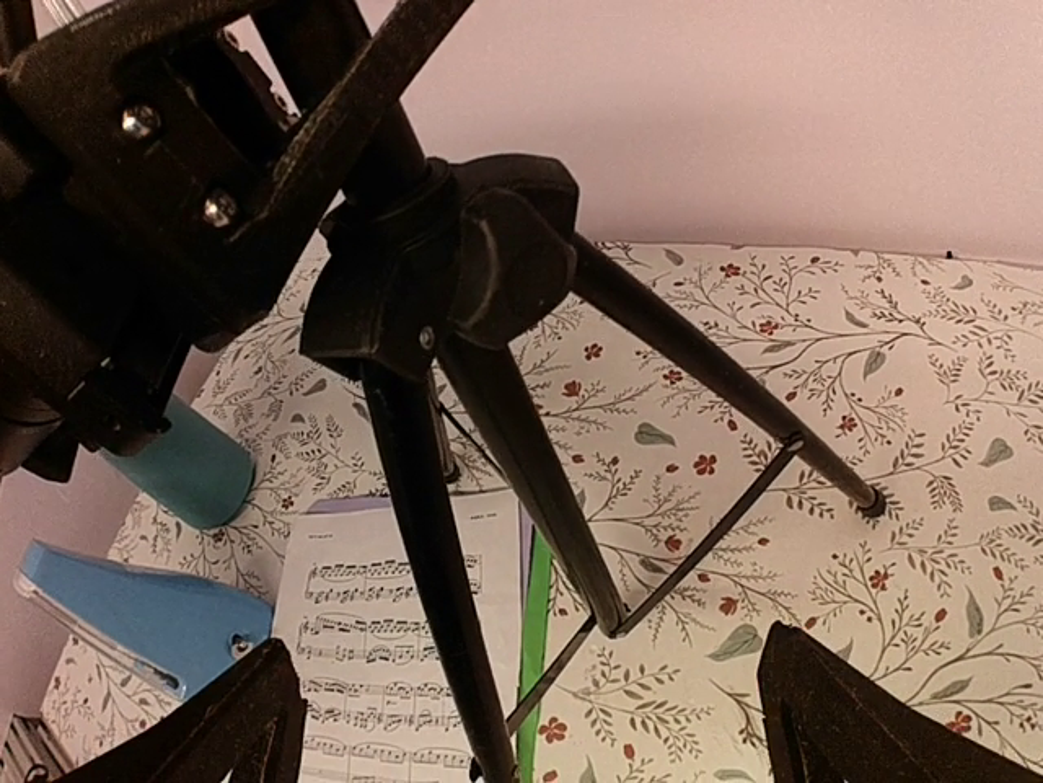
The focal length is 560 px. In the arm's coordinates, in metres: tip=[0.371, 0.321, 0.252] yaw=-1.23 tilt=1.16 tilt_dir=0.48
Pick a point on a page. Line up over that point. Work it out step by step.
Page: at (349, 615)
Spot straight below the gripper: (668, 734)
Offset right in the image: about -0.221 m
Offset up in the image: about 0.095 m
Image right, in the arm's axes = (cos(yaw), sin(yaw)) = (cos(-1.23), sin(-1.23)) = (0.334, -0.942)
Image up, in the arm's axes = (-sin(yaw), cos(yaw)) = (0.942, 0.334)
Move = offset right * image right + offset up * image up = -0.221 * (0.334, -0.942) + 0.095 * (0.942, 0.334) = (0.016, 0.240) m
Goal = tip + move = (0.371, 0.321) + (0.016, 0.240) = (0.387, 0.561) m
Distance to move = sqrt(0.016^2 + 0.240^2) = 0.241 m
Already lined up (within 0.02 m)? 0.241 >= 0.02, so no
